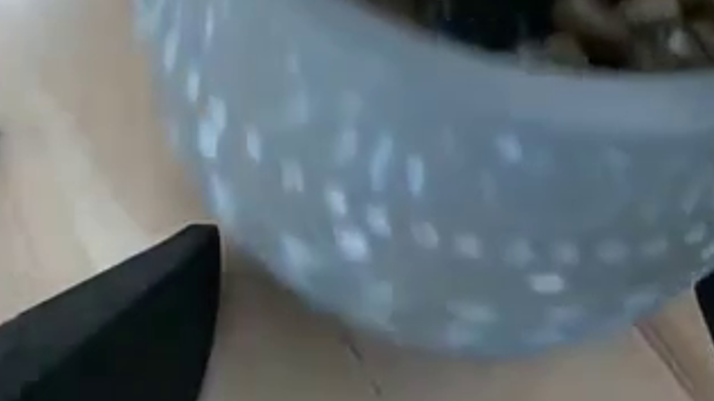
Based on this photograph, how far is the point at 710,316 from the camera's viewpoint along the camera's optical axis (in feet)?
0.334

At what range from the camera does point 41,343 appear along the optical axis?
0.231 ft

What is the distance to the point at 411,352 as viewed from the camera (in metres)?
0.116

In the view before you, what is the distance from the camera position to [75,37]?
134 millimetres

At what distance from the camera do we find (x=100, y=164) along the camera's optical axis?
0.123 metres

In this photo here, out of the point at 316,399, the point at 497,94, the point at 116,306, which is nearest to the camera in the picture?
the point at 497,94

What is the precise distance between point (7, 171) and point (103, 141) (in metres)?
0.015

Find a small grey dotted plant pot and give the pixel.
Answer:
(515,159)

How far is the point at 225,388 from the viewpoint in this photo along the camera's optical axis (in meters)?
0.109

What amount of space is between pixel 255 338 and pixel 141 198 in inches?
1.18

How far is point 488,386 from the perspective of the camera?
4.53 inches

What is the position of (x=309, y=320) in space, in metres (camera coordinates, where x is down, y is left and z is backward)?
(0.018, 0.007, -0.115)

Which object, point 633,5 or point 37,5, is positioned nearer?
point 633,5

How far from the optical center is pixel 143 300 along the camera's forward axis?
0.082m

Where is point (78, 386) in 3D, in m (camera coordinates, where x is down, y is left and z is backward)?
(0.017, 0.025, -0.070)

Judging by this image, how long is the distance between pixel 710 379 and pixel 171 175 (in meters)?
0.096

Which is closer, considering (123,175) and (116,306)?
(116,306)
